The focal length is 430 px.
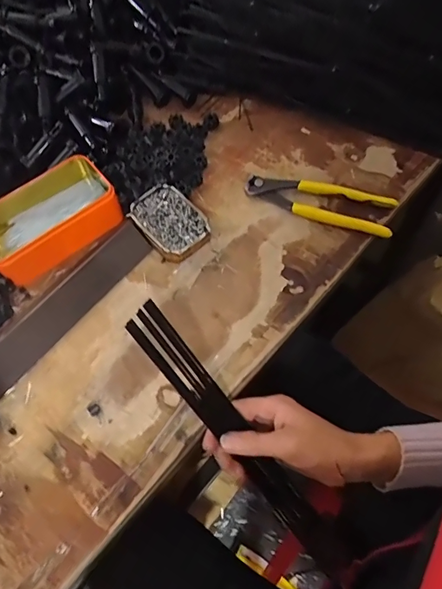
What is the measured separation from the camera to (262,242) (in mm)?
469

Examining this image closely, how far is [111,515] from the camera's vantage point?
356mm

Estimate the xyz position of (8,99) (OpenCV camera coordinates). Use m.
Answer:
(-0.239, -0.220, 0.482)

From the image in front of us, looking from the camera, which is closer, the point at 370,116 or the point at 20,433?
the point at 20,433

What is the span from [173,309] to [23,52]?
360mm

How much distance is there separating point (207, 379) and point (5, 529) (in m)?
0.21

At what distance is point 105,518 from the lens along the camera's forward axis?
0.35m

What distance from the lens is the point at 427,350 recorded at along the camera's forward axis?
23.28 inches

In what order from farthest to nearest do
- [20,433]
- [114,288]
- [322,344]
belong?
[322,344]
[114,288]
[20,433]

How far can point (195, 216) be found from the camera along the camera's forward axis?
0.46 meters

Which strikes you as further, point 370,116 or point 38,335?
point 370,116

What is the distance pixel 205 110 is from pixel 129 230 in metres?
0.20

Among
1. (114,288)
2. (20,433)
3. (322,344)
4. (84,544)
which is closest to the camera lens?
(84,544)

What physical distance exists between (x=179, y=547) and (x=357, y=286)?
0.77m

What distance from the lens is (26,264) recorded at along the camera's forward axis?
45.2 centimetres

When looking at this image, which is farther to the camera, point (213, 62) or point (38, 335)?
point (213, 62)

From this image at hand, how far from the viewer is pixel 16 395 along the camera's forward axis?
40.3cm

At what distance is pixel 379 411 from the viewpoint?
528 mm

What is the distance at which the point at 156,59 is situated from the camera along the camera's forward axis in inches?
21.12

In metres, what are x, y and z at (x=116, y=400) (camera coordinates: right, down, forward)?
(-0.098, 0.100, 0.400)

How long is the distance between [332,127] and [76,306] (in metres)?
0.37

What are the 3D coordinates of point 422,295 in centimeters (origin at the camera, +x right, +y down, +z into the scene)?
(27.2, 0.2, 57.6)

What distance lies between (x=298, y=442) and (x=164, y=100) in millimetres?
438
